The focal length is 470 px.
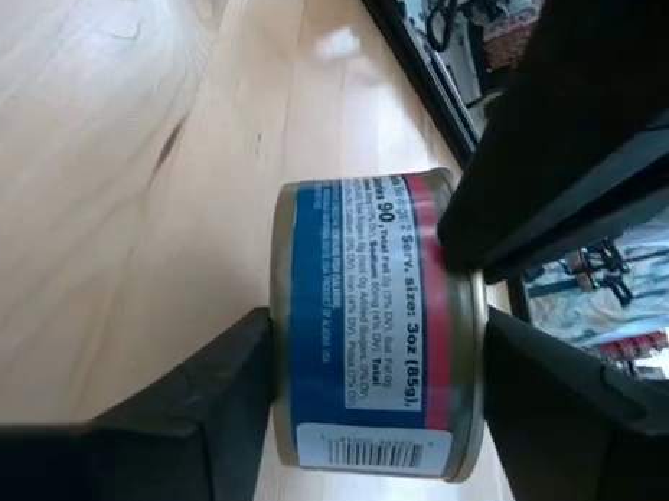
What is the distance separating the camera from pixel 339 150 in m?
0.241

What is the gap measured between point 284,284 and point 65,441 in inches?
2.66

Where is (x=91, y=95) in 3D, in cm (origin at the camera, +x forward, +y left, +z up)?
(11.7, 6.2, 4.0)

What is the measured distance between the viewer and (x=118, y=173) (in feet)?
0.389

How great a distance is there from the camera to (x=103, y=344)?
4.10 inches

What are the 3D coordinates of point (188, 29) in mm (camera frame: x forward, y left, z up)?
(157, 50, 75)

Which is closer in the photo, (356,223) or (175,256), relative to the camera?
(356,223)

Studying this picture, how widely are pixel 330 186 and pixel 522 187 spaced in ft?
0.147

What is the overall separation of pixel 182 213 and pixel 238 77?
7.0cm

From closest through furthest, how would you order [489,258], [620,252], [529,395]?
[529,395] → [489,258] → [620,252]

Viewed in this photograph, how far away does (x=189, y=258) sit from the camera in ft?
0.438

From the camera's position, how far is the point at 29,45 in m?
0.105

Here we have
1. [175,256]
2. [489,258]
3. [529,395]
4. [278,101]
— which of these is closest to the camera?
[529,395]

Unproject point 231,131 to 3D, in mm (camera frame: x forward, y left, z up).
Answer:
(165, 37, 42)

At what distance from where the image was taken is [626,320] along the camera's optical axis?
12.273 feet

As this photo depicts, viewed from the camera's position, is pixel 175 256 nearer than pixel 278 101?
Yes

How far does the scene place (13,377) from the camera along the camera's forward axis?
8.7cm

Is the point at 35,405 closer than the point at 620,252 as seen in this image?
Yes

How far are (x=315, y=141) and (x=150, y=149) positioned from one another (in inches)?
4.01

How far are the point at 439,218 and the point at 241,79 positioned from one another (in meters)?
0.109

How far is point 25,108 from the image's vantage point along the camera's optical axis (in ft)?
0.331

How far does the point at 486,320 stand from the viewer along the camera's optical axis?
94 millimetres

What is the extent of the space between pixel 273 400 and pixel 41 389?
0.046 metres
